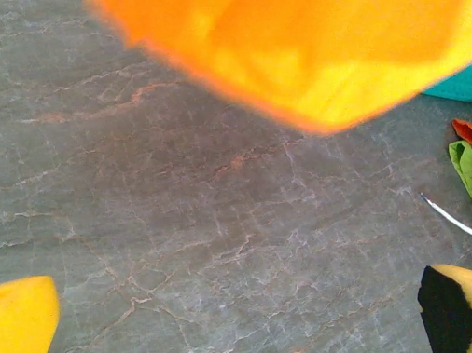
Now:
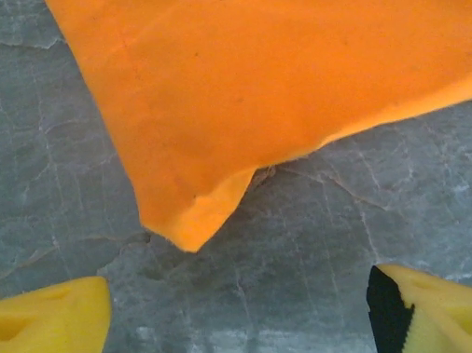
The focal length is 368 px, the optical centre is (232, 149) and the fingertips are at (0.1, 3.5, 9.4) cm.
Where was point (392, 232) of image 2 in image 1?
[195, 333]
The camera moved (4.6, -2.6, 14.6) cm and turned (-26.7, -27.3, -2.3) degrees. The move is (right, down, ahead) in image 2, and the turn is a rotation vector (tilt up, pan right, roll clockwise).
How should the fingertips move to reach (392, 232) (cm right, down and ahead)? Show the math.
In image 1: (195, 333)
Lens distortion: small
Corrected for the turn = (195, 333) rotated by (26.7, 27.3, 2.3) degrees = (371, 152)
Shift in y = 152 - 232 = -80 px
Pixels from centre = 152 - 149 = 3 px
Depth = (focal length * move down - pixels from centre * move ahead) / shift = (368 * (-2.6) - 3 * 14.6) / (-80) = (-956.8 - 43.8) / (-80) = -1000.6 / (-80) = 12.5 cm
Right of the camera = (x - centre x) * depth / focal length = (392 - 232) * 12.5 / 368 = 5.4 cm
Down from the camera = (y - centre y) * depth / focal length = (232 - 149) * 12.5 / 368 = 2.8 cm
Offset = (right, down, depth) - fingertips = (5.4, 2.8, 12.5) - (0.1, 3.5, 9.4) = (5.3, -0.7, 3.1) cm
Between the fingers? no
